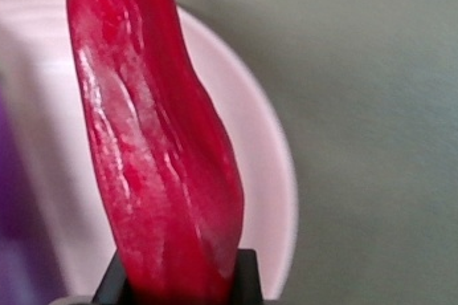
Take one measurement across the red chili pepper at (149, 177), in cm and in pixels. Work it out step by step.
True size ≈ 3.4 cm
Edge pixels: (99, 186), (235, 162)
Size in pixels = sqrt((235 - 99)^2 + (186 - 162)^2) = 138 px
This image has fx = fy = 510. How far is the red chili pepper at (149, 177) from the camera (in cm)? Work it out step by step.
Distance = focal length * true size / size in pixels = 510 * 3.4 / 138 = 12.6 cm
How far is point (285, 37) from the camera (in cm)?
22.2
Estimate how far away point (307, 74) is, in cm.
22.5
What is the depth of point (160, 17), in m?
0.121
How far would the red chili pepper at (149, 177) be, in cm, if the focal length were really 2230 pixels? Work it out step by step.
Distance = focal length * true size / size in pixels = 2230 * 3.4 / 138 = 54.9 cm
